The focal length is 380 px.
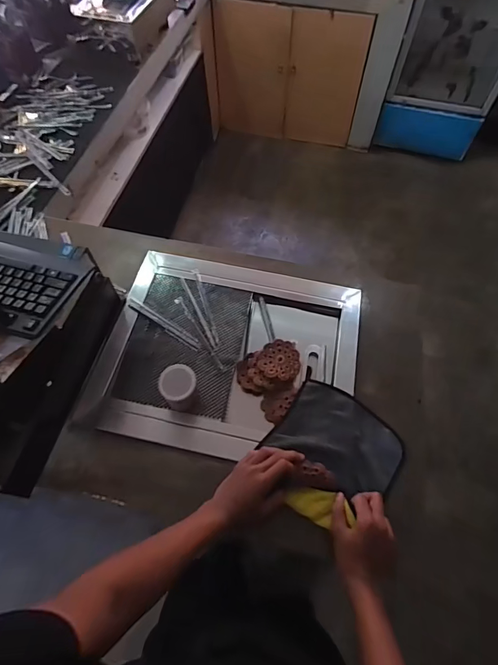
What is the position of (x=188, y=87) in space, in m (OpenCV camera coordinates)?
(-0.328, -1.337, 1.974)

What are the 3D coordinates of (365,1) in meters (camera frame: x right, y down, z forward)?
(0.606, -1.719, 1.812)

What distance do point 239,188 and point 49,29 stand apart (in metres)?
1.120

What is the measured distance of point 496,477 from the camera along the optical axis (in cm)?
153.1

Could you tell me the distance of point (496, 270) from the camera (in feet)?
6.356

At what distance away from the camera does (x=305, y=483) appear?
716mm

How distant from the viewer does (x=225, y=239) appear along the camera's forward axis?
7.008 feet

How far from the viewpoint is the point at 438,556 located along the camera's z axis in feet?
4.758

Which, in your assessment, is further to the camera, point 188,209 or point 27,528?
point 188,209

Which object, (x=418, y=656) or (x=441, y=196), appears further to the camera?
(x=441, y=196)

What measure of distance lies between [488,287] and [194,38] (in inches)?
78.53

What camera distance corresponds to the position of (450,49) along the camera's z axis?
6.495ft

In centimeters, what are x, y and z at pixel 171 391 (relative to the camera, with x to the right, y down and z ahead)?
(-13.9, 10.1, 71.4)

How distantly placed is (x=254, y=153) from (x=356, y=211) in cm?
74.6

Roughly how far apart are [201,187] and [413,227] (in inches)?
48.48

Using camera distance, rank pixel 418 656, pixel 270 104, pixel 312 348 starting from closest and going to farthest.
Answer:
pixel 312 348, pixel 418 656, pixel 270 104

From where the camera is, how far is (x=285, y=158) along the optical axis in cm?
234.6

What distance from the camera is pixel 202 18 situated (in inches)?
74.93

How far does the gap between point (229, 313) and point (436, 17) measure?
217.7 cm

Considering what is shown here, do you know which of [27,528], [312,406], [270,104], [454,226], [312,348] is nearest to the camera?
[312,406]

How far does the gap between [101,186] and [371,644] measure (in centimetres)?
150.3

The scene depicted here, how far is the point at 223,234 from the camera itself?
2143mm
